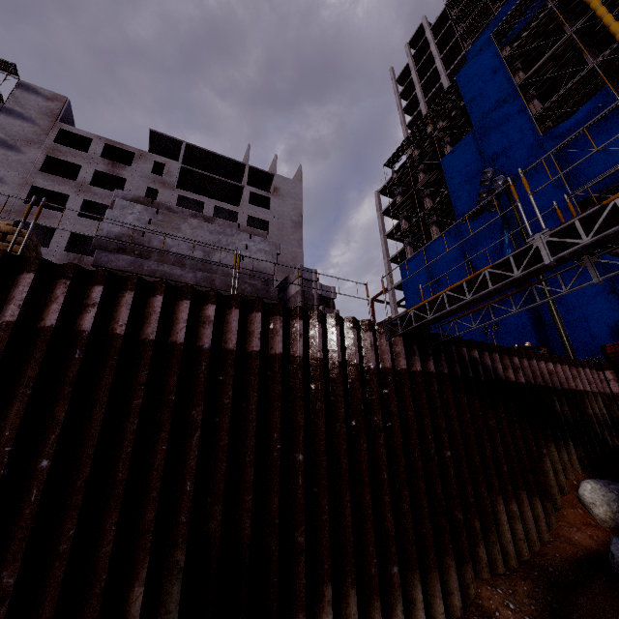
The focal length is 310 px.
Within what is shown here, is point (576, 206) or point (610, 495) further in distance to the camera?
point (576, 206)

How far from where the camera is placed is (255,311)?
22.4ft

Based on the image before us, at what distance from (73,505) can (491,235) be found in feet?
93.9

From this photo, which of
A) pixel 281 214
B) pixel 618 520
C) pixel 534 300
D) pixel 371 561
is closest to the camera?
pixel 371 561

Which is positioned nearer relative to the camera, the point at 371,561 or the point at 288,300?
the point at 371,561

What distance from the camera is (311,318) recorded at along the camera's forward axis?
24.7ft

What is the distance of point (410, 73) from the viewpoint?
53125 mm

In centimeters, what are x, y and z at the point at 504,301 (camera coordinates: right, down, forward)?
(1467, -62, 2330)

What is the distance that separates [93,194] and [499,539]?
38.8m

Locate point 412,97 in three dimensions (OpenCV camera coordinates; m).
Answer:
(16.28, -33.55, 48.91)

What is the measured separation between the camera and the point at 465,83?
3066cm

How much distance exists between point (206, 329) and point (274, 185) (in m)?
40.4

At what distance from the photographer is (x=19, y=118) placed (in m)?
30.5

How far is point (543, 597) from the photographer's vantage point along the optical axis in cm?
623

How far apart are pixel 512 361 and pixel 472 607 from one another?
6946mm

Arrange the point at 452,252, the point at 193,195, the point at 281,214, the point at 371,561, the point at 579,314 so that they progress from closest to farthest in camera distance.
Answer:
the point at 371,561, the point at 579,314, the point at 452,252, the point at 193,195, the point at 281,214

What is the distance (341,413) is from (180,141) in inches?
1678

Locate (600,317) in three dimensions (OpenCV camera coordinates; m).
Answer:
(16.86, 0.48, 17.95)

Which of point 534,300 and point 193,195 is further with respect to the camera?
point 193,195

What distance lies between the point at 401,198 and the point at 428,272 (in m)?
14.3

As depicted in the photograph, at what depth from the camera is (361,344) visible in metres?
7.93

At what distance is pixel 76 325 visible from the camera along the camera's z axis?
17.5ft

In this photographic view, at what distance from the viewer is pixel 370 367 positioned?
765cm
